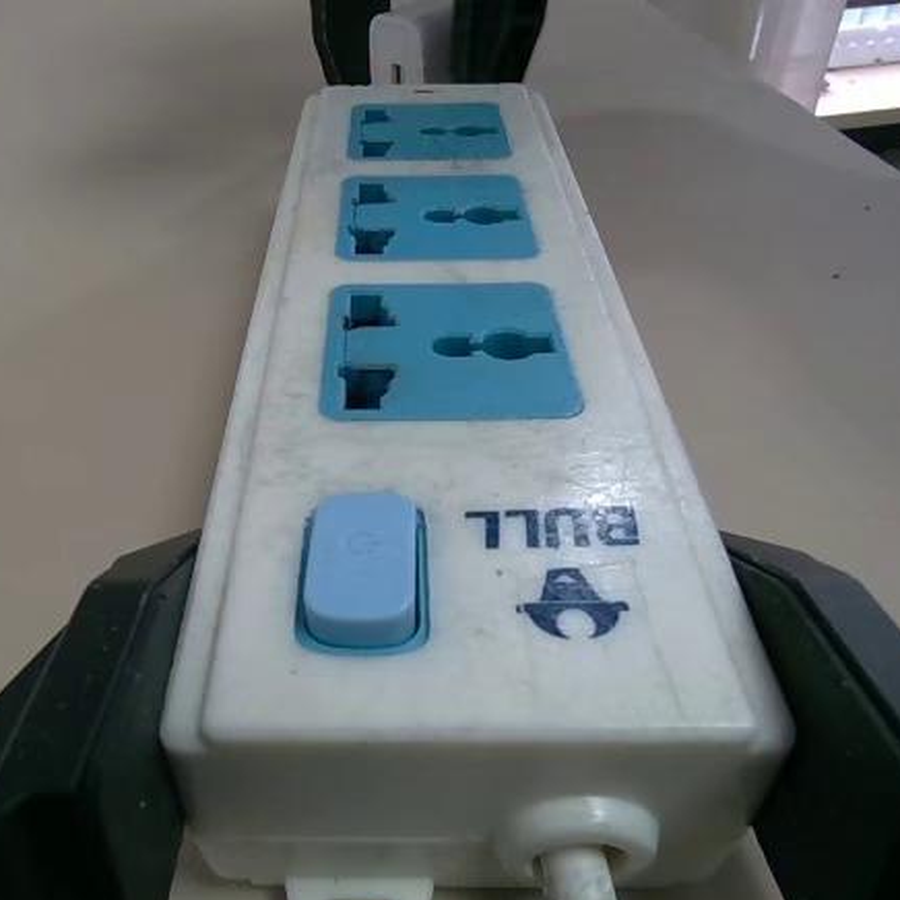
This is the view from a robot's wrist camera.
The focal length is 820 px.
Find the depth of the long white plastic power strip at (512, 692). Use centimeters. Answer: Around 7.3 cm
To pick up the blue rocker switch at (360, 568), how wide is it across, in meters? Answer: Around 0.011 m
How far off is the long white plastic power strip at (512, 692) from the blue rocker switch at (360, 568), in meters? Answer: Around 0.018 m
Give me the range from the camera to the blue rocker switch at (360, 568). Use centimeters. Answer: Around 7.9 cm
